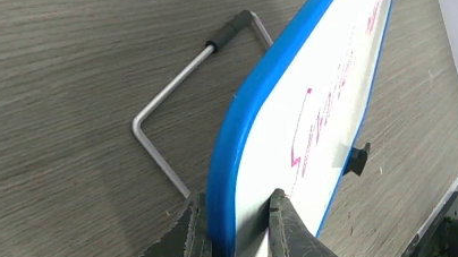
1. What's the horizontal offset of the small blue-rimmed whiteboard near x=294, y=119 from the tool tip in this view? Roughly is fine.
right: 0.02 meters
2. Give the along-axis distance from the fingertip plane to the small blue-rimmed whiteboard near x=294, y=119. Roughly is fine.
0.02 meters
